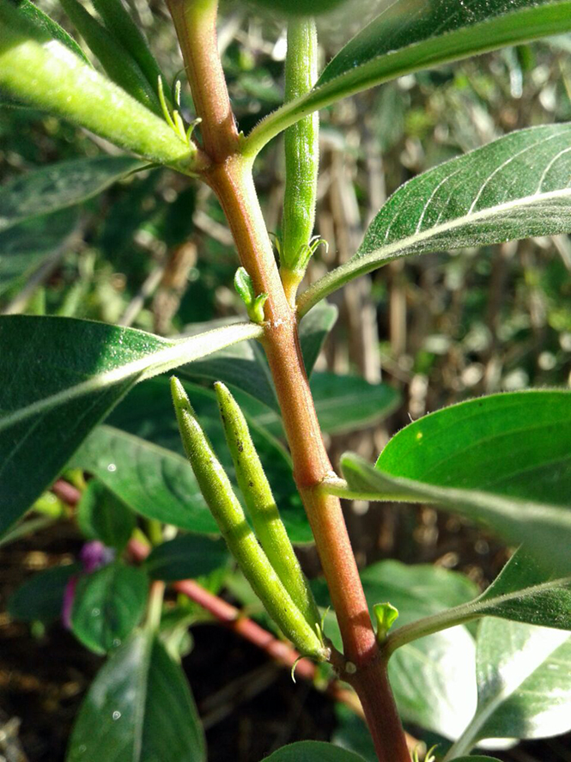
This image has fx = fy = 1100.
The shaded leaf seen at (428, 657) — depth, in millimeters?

150 mm, roughly.

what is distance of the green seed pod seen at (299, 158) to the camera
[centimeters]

About 10.3 cm from the camera.

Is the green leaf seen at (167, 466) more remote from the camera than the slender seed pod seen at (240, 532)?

yes

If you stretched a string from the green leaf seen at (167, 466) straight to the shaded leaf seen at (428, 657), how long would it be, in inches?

Roughly 1.8 in in a straight line.

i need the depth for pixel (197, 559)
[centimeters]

I'd say 15.5 cm.

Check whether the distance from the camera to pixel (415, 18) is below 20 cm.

yes

